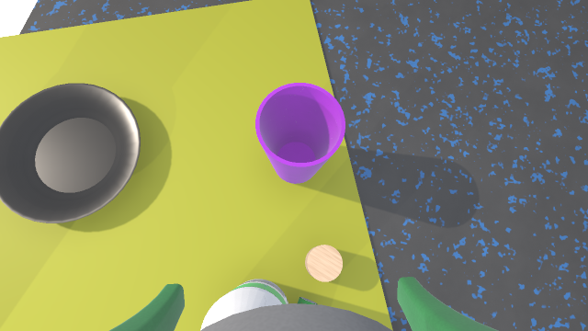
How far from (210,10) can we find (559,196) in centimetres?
44.3

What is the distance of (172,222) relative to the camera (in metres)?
0.341

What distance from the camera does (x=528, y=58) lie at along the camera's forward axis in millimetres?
405

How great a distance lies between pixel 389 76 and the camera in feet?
1.290

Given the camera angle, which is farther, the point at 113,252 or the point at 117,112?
the point at 117,112

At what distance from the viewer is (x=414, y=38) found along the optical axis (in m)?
0.408

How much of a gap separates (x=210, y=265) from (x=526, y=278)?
1.034 feet

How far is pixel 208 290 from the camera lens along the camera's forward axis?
12.80 inches

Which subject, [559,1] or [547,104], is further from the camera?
[559,1]

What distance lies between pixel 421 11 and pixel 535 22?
14.2 centimetres

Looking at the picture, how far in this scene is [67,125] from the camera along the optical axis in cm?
36.0

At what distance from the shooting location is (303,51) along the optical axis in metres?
0.395

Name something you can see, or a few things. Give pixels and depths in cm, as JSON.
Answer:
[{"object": "cylinder", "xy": [323, 263], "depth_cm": 30.6}, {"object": "plate", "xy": [67, 153], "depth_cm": 35.2}, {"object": "cup", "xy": [299, 130], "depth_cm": 33.6}, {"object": "bottle", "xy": [245, 300], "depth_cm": 21.9}]

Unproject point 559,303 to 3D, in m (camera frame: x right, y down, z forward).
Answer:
(0.262, 0.136, 0.334)

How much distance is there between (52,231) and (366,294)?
12.39 inches

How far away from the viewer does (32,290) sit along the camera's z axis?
321mm

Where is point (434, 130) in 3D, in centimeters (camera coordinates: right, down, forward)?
(15.6, -3.9, 37.8)
